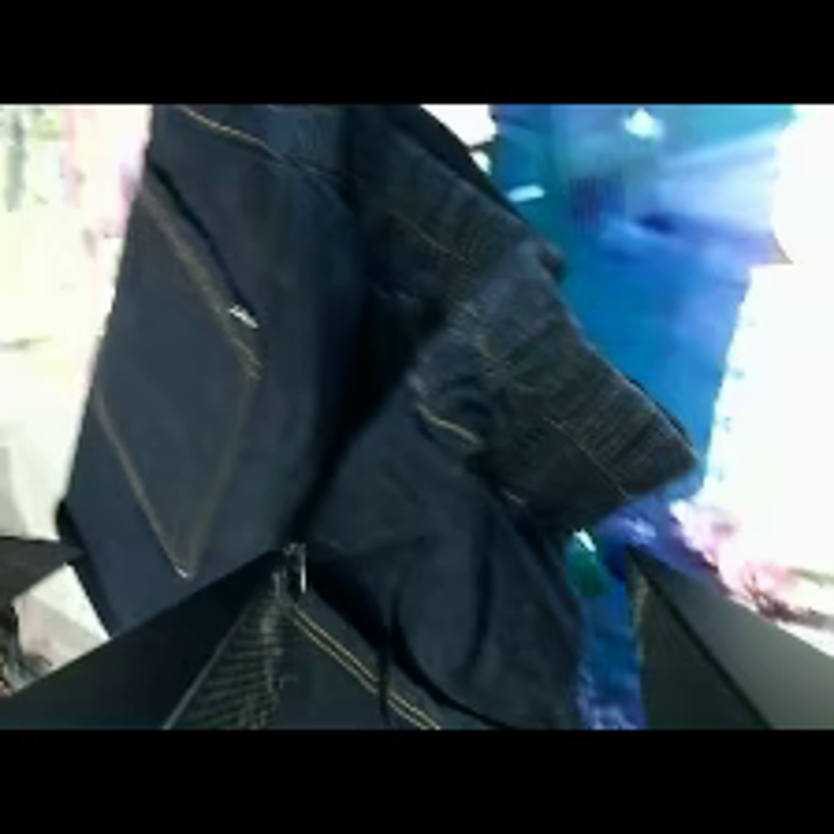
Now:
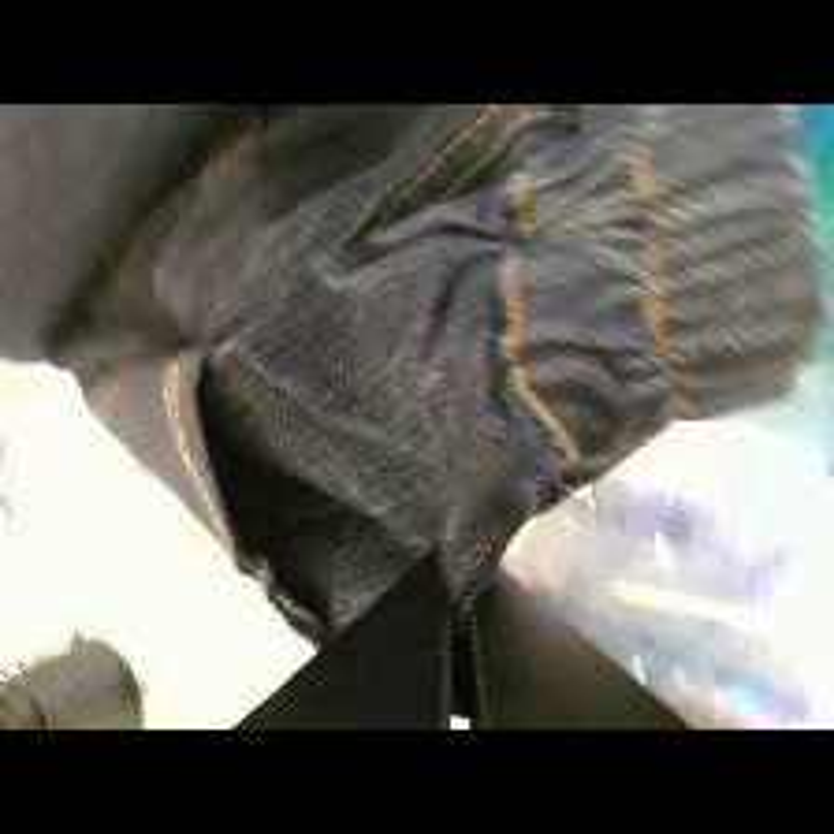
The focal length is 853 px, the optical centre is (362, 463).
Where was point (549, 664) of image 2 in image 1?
on the gripper
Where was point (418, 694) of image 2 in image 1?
on the gripper
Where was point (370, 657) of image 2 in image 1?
on the gripper
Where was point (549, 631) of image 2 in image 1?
on the gripper
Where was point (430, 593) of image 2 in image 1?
on the gripper
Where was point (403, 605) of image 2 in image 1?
on the gripper
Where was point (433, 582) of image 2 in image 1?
on the gripper
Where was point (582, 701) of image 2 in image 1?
on the gripper
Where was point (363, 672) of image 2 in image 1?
on the gripper
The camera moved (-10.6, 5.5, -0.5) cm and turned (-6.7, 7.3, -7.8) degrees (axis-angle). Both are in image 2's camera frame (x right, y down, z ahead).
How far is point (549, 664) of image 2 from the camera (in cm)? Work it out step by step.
Match in image 1: it moves with the camera, so can't triangulate
Depth ≈ 11.3 cm
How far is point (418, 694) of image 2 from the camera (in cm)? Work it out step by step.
Match in image 1: it moves with the camera, so can't triangulate
Depth ≈ 10.7 cm
